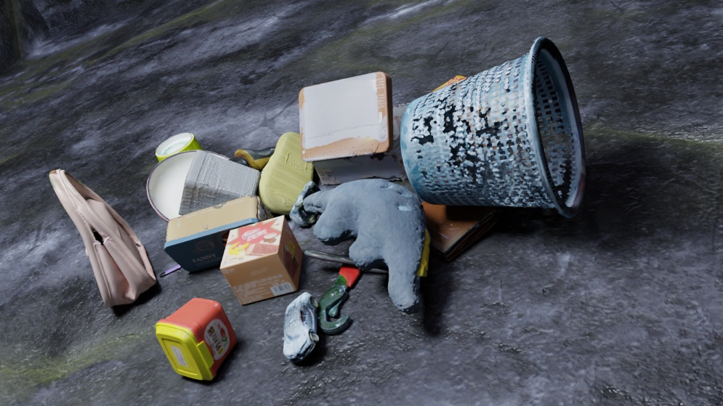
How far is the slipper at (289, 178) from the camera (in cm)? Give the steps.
Opposite edges: (300, 136), (264, 204)
Real size parallel to the image plane ≈ 13.8 cm
Apparent size = √((300 - 264)² + (204 - 136)²) = 77 px
Focal length ≈ 670 px
Depth = focal length × real size / apparent size = 670 × 13.8 / 77 = 120.1 cm
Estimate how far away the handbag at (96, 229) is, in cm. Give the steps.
Opposite edges: (61, 169), (122, 305)
Real size parallel to the image plane ≈ 24.7 cm
Apparent size = √((122 - 61)² + (305 - 169)²) = 149 px
Depth = focal length × real size / apparent size = 670 × 24.7 / 149 = 111.1 cm
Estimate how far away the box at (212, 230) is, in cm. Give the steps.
Opposite edges: (164, 248), (271, 216)
Real size parallel to the image plane ≈ 18.2 cm
Apparent size = √((271 - 164)² + (248 - 216)²) = 112 px
Depth = focal length × real size / apparent size = 670 × 18.2 / 112 = 108.9 cm
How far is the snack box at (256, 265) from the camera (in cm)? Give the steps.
Opposite edges: (221, 272), (302, 249)
Real size parallel to the image plane ≈ 12.5 cm
Apparent size = √((302 - 221)² + (272 - 249)²) = 84 px
Depth = focal length × real size / apparent size = 670 × 12.5 / 84 = 99.7 cm
